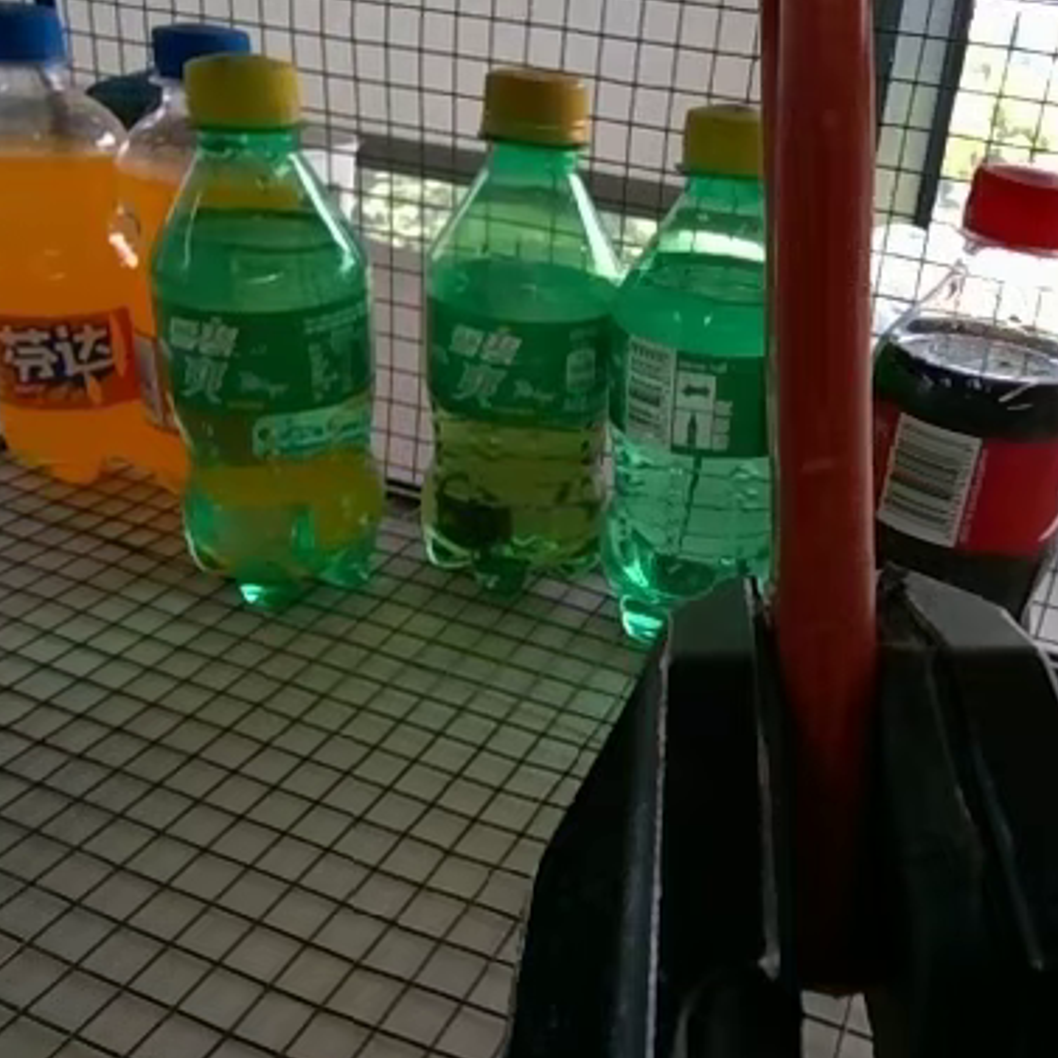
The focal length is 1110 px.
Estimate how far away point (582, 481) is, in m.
0.340
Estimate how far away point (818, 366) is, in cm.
7.1
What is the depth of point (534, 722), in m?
0.308
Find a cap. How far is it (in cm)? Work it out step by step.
Position in the image: (1022, 203)
Endpoints: (1015, 249), (1036, 170)
Apparent size = √((1036 − 1015)² + (249 − 170)²) = 82 px
True size ≈ 2.0 cm
Distance from the camera = focal length × true size ÷ apparent size = 1110 × 2.0 ÷ 82 = 27.1 cm
